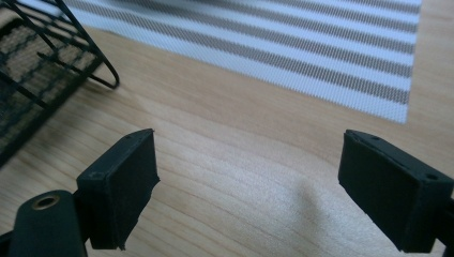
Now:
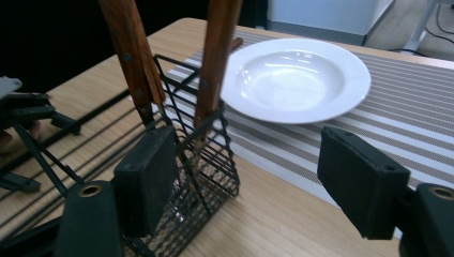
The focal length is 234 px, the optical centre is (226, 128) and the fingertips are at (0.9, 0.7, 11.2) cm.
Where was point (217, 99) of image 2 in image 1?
out of view
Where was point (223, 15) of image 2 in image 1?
out of view
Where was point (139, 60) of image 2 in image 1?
out of view
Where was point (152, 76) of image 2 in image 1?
out of view
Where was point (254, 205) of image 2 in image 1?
[144, 95]
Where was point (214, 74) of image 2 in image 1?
out of view
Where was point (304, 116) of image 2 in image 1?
out of view
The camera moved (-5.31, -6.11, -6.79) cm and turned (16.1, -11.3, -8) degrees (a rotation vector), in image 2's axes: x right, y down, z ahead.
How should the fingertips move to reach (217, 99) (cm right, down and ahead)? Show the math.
In image 1: out of view, so can't triangulate
Estimated depth ~ 14.5 cm
Right of the camera = (x - centre x) * depth / focal length = (217 - 226) * 14.5 / 234 = -0.6 cm
Down from the camera = (y - centre y) * depth / focal length = (99 - 128) * 14.5 / 234 = -1.8 cm
Offset = (right, down, depth) - fingertips = (-0.6, -1.8, 14.5) - (0.9, 0.7, 11.2) = (-1.5, -2.5, 3.3) cm
Between the fingers? no
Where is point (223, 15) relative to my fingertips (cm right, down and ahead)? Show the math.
In image 1: out of view, so can't triangulate
Estimated depth ~ 11.3 cm
Right of the camera = (x - centre x) * depth / focal length = (223 - 226) * 11.3 / 234 = -0.1 cm
Down from the camera = (y - centre y) * depth / focal length = (15 - 128) * 11.3 / 234 = -5.5 cm
Offset = (right, down, depth) - fingertips = (-0.1, -5.5, 11.3) - (0.9, 0.7, 11.2) = (-1.0, -6.2, 0.1) cm
Between the fingers? no
